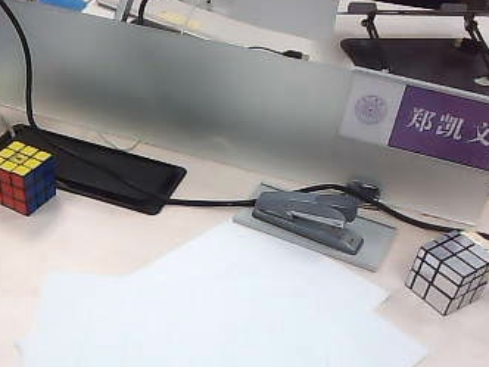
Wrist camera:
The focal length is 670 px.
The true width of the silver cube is 8.7 centimeters.
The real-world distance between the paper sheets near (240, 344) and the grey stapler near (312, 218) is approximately 20.4 centimeters.
